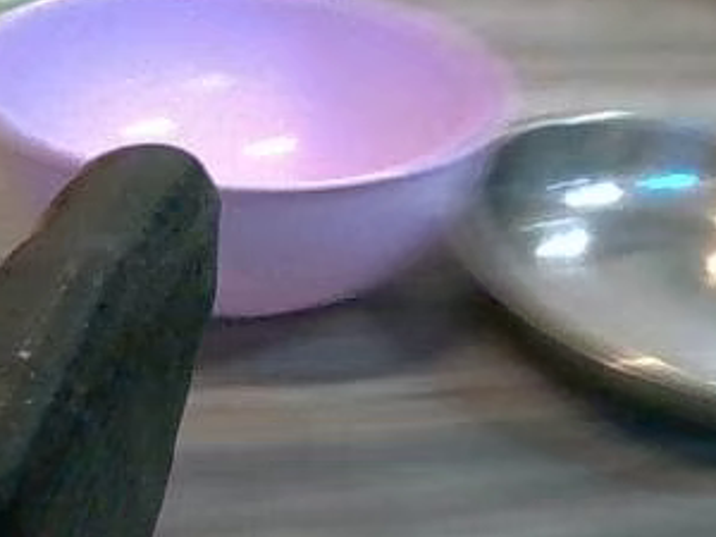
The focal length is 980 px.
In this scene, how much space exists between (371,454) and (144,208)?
0.153 metres

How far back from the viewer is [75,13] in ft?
0.948

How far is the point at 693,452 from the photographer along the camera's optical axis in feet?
0.773

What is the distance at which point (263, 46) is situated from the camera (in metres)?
0.315

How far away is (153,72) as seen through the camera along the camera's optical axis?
0.304 meters

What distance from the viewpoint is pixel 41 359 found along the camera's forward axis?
6.7 cm

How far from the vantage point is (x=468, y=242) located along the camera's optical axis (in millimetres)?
262

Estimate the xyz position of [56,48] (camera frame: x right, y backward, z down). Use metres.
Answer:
(-0.087, -0.280, -0.064)

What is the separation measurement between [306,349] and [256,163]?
0.245 ft

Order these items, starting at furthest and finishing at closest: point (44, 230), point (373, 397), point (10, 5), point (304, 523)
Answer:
1. point (10, 5)
2. point (373, 397)
3. point (304, 523)
4. point (44, 230)

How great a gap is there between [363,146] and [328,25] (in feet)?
0.149

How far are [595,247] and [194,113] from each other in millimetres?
133

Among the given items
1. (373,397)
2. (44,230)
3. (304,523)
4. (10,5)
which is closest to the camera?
(44,230)

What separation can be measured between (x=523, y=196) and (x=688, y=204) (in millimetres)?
61

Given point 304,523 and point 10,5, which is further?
point 10,5

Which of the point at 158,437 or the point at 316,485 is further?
the point at 316,485

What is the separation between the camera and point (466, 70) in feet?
0.907

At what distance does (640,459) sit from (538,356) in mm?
40

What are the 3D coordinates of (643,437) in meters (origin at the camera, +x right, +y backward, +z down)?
(0.070, -0.239, 0.041)

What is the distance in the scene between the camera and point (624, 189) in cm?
31.3

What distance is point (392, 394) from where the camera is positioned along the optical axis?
9.65 inches

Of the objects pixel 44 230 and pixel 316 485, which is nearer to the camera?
pixel 44 230

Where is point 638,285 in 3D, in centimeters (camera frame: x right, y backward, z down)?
(8.5, -28.9, 0.5)
